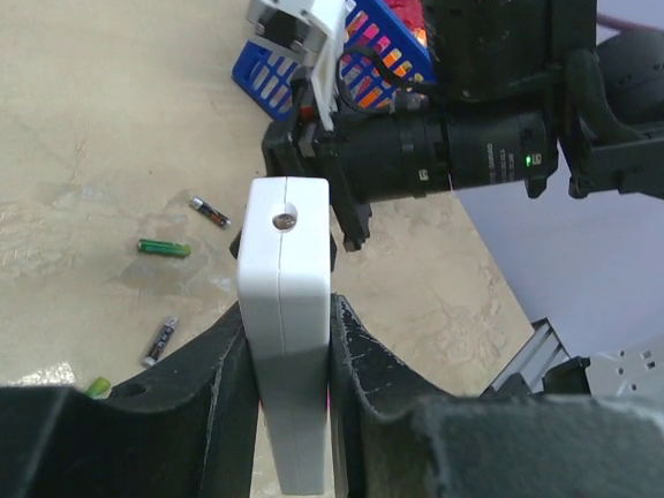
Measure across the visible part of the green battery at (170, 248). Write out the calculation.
Real size: about 4.5 cm
Edge pixels: (137, 245), (191, 251)
Apparent size = sqrt((191 - 137)^2 + (251 - 245)^2) = 54 px
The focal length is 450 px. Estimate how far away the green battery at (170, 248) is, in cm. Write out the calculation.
Depth = focal length * real size / apparent size = 450 * 4.5 / 54 = 37.5 cm
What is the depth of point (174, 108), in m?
0.467
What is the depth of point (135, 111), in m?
0.434
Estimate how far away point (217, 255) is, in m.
0.415
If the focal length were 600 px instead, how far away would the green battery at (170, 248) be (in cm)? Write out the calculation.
Depth = focal length * real size / apparent size = 600 * 4.5 / 54 = 50.0 cm
